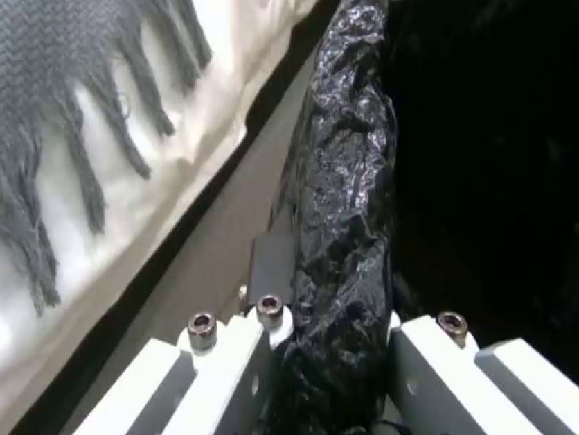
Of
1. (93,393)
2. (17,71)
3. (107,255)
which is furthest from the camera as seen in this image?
(93,393)

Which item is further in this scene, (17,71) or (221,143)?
(221,143)

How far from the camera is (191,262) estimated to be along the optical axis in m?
0.58

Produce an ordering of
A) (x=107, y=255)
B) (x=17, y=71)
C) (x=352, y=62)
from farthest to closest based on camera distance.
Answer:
(x=107, y=255)
(x=17, y=71)
(x=352, y=62)

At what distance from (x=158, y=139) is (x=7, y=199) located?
14.7 cm

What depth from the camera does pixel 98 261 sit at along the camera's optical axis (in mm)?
313

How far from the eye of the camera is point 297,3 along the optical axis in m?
0.72

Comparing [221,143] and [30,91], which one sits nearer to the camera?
[30,91]

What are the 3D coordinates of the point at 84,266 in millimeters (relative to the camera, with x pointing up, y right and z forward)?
(-33, -187, 301)

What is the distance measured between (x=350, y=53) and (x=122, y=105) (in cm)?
27.7

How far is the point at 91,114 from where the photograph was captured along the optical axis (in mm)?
305

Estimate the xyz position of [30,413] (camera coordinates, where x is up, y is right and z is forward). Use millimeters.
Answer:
(-143, -251, 315)

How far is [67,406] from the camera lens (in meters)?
0.37

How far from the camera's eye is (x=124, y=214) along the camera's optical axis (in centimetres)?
33.3

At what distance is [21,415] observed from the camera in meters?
0.29

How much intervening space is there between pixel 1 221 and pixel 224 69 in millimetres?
283

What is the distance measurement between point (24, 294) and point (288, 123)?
60.2 cm

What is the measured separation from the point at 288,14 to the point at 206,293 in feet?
1.43

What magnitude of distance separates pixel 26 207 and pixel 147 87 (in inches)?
5.73

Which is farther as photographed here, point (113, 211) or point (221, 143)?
point (221, 143)

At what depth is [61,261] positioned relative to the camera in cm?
28.3

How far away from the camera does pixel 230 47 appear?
0.47 metres

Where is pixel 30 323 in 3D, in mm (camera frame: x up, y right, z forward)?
(-64, -209, 264)
